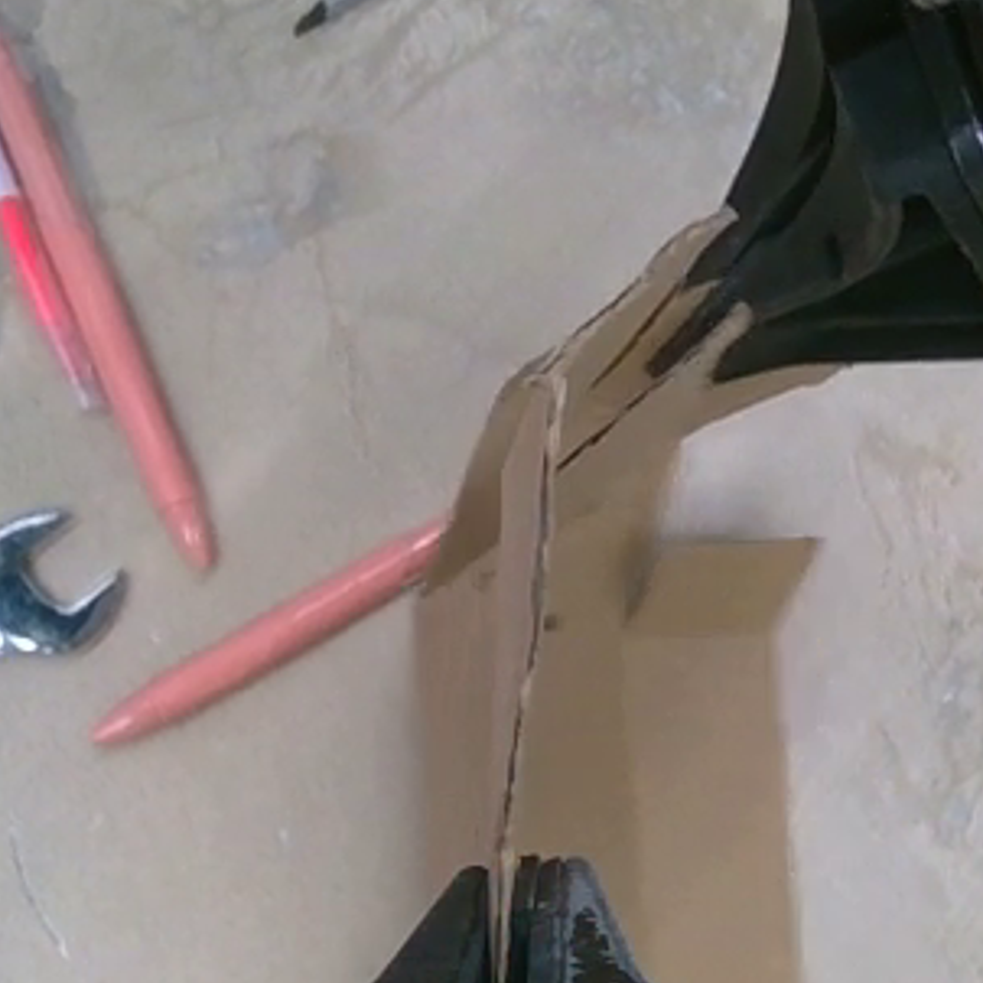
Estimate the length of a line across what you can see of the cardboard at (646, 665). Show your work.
Actual size ≈ 10.2 cm
Opposite edges: (417, 659), (775, 669)
Size in pixels = √((775 − 417)² + (669 − 659)²) = 358 px
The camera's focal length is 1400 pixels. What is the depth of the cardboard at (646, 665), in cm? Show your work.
Depth = focal length × actual size / size in pixels = 1400 × 10.2 / 358 = 39.9 cm
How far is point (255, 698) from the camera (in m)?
0.346
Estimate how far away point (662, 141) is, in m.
0.397
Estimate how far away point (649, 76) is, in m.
0.397
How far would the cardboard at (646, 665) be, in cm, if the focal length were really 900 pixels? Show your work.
Depth = focal length × actual size / size in pixels = 900 × 10.2 / 358 = 25.6 cm
